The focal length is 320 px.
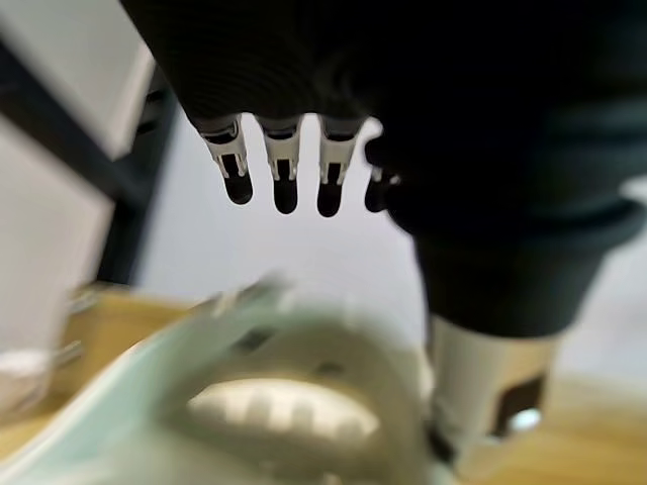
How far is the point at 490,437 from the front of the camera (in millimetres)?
92

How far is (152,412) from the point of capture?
0.119 metres

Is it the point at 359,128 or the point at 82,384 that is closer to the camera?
the point at 359,128

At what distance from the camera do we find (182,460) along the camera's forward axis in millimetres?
111

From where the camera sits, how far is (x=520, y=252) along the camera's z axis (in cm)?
5.1

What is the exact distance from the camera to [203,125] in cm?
10.2

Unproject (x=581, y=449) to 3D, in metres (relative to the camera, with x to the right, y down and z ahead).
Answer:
(0.123, 0.091, 0.152)

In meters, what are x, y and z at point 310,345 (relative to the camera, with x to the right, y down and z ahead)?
(-0.008, 0.035, 0.131)

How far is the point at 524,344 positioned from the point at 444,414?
0.034 m

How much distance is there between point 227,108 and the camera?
0.080 m

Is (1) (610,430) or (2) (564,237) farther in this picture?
(1) (610,430)

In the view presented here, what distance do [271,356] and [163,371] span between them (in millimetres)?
42

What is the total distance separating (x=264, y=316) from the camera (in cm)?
12.8

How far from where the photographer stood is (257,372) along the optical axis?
13.6 centimetres

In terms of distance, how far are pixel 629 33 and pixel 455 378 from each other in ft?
0.241

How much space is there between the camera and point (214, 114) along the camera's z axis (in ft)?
0.281

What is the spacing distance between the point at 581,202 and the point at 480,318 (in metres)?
0.027

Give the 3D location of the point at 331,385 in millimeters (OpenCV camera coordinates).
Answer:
(1, 53, 135)

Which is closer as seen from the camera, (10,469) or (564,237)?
(564,237)

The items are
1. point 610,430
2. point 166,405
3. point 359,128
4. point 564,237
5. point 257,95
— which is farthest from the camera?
point 610,430

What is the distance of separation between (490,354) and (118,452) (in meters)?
0.123

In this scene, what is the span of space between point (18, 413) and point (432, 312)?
0.520 feet

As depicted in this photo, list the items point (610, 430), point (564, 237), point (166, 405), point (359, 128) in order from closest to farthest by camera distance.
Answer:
1. point (564, 237)
2. point (359, 128)
3. point (166, 405)
4. point (610, 430)
